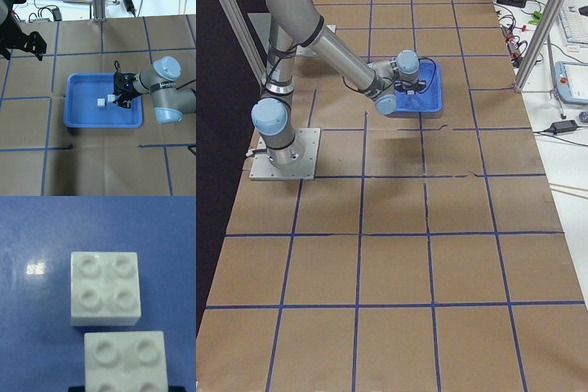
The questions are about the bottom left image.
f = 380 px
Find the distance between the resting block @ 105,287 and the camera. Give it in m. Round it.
0.18
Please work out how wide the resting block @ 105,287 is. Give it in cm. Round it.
3
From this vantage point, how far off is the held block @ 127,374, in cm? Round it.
15
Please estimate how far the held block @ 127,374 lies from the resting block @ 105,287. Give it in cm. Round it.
4
